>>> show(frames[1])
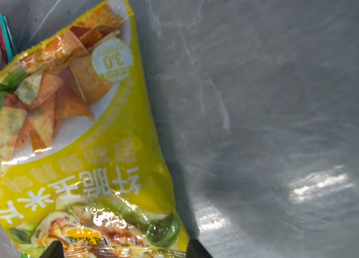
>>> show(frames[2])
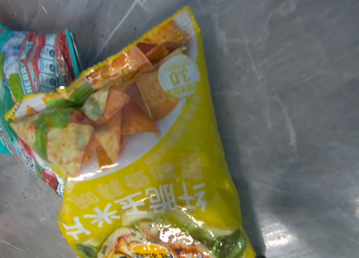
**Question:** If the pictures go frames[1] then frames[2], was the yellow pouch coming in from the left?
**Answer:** yes

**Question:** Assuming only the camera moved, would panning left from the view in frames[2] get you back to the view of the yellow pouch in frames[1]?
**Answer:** no

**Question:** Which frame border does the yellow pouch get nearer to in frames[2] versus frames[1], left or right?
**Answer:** right

